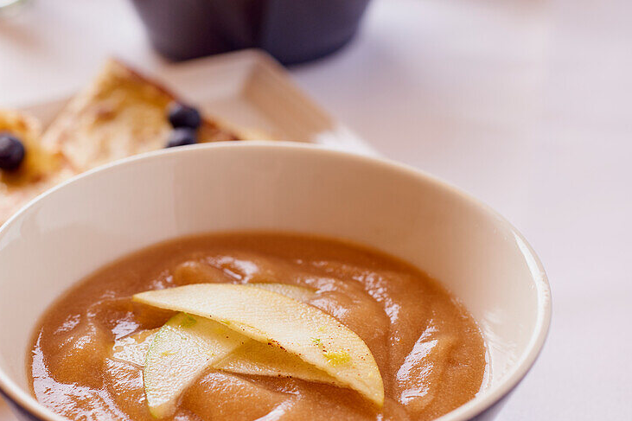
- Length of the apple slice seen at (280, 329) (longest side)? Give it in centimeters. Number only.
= 5.8
